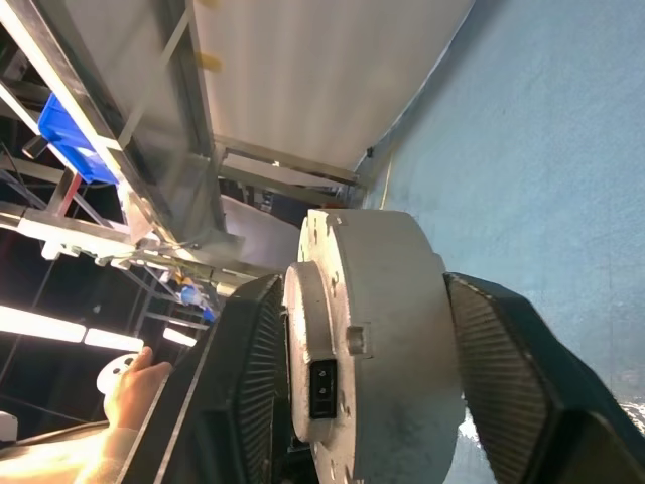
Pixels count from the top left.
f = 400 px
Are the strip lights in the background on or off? The strip lights are on.
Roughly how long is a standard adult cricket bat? A little under one metre
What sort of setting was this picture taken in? It looks like an indoor workshop or lab with metal framing and a dark ceiling.
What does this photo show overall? A gripper's two dark, ridged jaws sit on either side of a round grey metal object. The view is turned sideways, with a light blue surface on the right. On the left are metal framing, bright strip lights and a person's hand.
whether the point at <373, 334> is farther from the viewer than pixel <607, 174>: No
